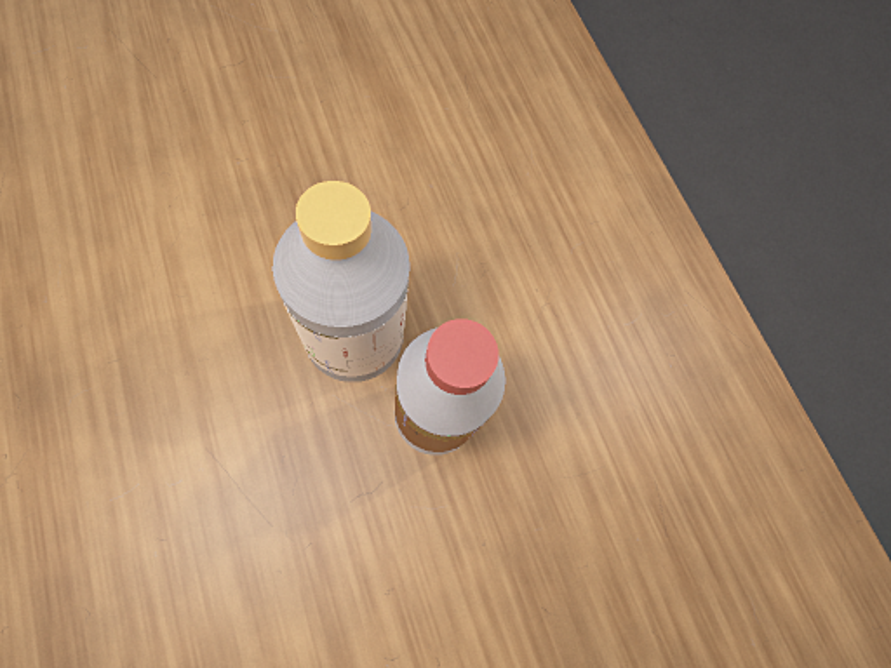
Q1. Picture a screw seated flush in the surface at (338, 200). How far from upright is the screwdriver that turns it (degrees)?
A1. 0°

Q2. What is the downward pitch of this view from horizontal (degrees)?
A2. 70°

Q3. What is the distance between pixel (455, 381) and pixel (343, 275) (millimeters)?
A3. 68 millimetres

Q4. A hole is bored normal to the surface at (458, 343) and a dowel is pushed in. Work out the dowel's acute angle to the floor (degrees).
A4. 90°

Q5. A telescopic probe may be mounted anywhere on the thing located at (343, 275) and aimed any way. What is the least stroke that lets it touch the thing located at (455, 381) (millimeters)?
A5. 16 millimetres

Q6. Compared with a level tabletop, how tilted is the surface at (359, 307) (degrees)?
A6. 56°

